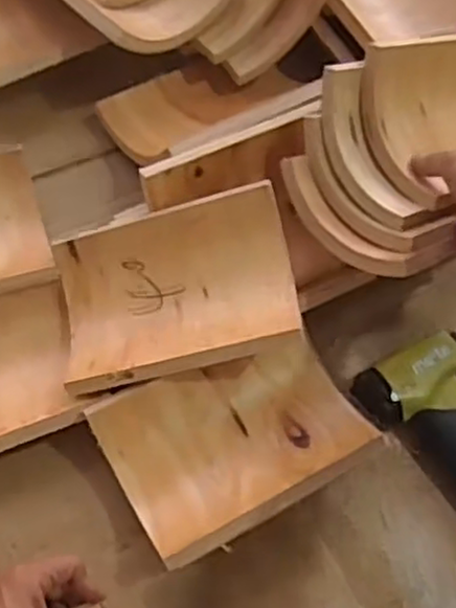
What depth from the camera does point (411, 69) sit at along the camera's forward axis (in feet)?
2.190

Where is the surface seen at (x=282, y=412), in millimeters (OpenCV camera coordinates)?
(44, 91, 615)

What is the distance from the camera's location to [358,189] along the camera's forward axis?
627mm

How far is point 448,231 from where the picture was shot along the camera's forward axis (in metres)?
0.620

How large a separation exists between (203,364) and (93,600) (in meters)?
0.202

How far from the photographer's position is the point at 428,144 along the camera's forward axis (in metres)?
0.690

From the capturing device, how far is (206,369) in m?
0.618

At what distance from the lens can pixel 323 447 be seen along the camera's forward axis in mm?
599

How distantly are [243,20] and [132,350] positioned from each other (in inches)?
13.61

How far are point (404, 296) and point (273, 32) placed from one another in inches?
11.10

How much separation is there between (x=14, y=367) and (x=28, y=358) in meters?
0.015

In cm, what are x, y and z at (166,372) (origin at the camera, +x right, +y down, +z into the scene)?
(-5.0, 5.6, 59.7)

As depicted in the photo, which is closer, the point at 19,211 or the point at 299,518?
the point at 299,518

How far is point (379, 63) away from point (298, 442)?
1.042ft

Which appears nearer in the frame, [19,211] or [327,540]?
[327,540]

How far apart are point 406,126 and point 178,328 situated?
0.861 ft

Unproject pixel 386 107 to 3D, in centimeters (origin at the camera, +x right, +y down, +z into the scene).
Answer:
(13.0, -16.2, 65.1)

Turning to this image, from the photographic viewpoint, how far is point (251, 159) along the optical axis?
26.16 inches

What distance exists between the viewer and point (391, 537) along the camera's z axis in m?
0.615

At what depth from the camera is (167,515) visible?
22.48 inches
